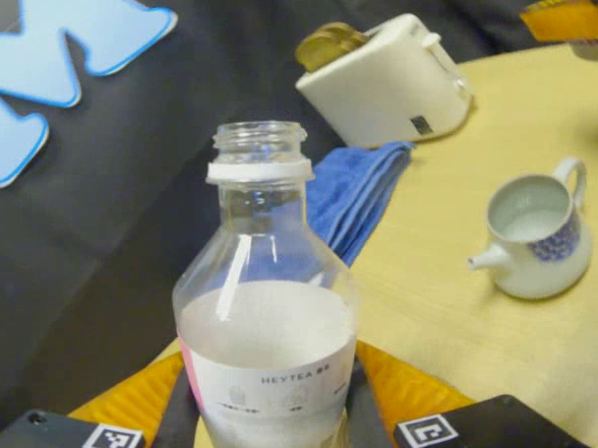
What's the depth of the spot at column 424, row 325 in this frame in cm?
27.6 cm, roughly.
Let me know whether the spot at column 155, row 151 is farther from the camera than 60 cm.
no
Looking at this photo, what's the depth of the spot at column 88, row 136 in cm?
The camera is 35.1 cm from the spot at column 88, row 136.
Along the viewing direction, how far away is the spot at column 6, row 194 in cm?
About 30.5 cm from the camera.
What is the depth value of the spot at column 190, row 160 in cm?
Roughly 42.4 cm from the viewpoint.
